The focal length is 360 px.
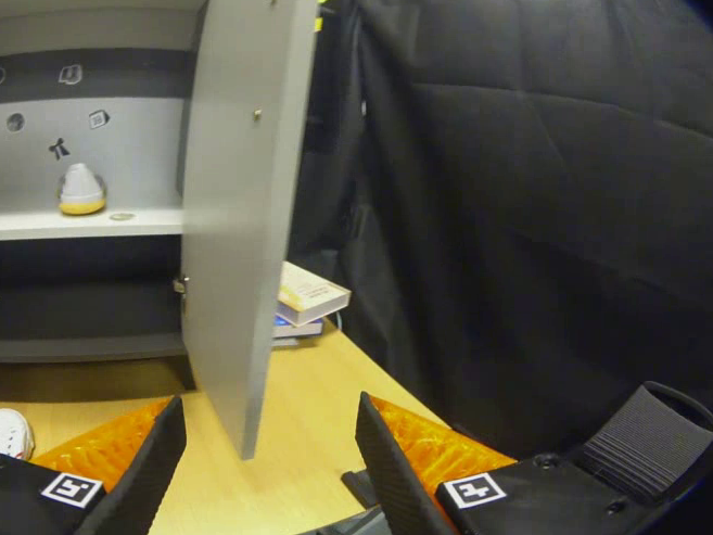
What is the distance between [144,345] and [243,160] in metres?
0.362

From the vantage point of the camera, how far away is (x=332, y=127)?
3.455 feet

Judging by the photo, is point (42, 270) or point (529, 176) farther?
point (529, 176)

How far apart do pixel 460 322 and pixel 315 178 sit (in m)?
0.683

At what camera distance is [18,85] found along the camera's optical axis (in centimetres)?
30.6

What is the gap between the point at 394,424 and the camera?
0.120 m

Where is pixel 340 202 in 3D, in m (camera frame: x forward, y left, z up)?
(1.137, 0.050, 0.247)

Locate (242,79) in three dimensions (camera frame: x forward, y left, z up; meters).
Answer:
(0.202, 0.073, 0.154)

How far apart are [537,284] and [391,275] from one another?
0.496 meters

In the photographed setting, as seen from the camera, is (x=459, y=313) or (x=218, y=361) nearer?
(x=218, y=361)

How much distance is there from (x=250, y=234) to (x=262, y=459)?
386mm

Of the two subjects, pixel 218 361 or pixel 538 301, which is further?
pixel 538 301

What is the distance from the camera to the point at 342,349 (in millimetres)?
743

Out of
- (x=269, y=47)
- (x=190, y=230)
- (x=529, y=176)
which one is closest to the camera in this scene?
(x=269, y=47)

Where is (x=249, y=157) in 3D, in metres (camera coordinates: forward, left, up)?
(0.202, 0.066, 0.080)

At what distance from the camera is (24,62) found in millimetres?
288

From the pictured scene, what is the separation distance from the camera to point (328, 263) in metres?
1.205

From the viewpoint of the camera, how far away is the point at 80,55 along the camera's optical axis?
0.364m

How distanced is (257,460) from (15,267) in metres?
0.569

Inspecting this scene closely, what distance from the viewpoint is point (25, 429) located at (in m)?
0.245

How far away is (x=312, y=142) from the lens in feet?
3.476

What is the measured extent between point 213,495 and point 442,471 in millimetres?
390

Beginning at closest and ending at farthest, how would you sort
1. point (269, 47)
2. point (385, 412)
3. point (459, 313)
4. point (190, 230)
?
point (385, 412)
point (269, 47)
point (190, 230)
point (459, 313)
